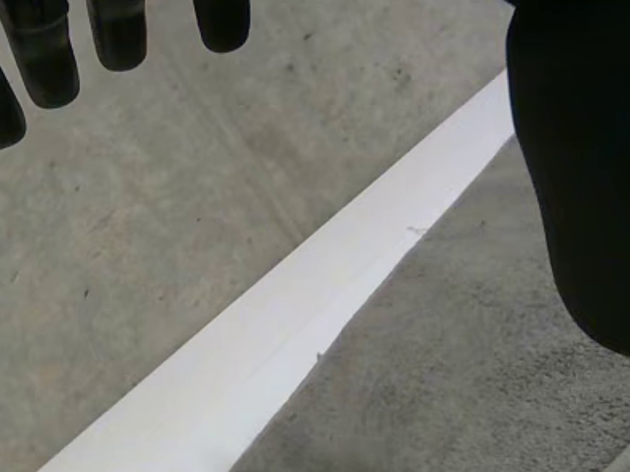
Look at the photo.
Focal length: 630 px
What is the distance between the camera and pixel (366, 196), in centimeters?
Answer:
68.3 cm or so.
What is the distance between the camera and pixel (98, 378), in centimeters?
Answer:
56.4 cm or so.
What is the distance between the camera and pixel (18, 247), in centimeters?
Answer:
53.3 cm or so.
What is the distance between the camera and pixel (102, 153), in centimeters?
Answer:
57.2 cm or so.
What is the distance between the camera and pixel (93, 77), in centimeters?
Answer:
56.9 cm or so.
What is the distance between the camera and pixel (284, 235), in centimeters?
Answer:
66.1 cm or so.
